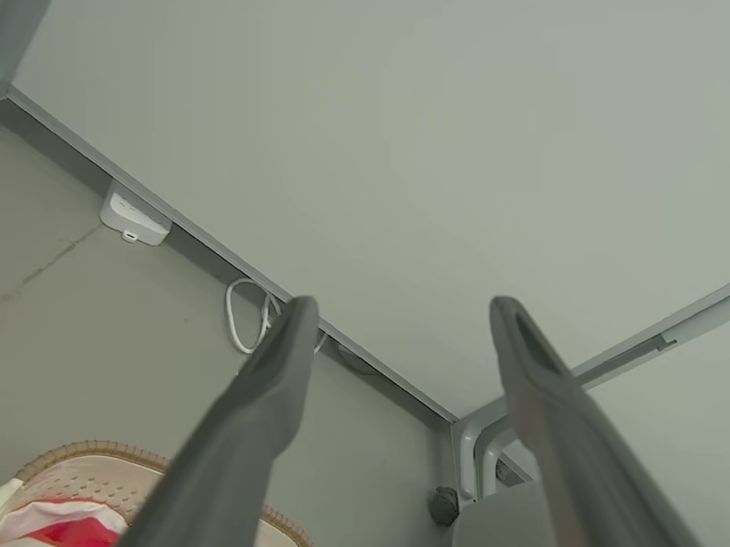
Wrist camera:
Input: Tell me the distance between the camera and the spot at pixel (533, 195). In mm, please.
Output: 649
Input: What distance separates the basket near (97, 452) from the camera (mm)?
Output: 397
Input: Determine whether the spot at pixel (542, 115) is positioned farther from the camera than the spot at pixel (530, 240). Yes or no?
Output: no
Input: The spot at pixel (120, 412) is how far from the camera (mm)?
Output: 589
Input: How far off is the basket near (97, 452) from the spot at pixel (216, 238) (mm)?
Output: 413
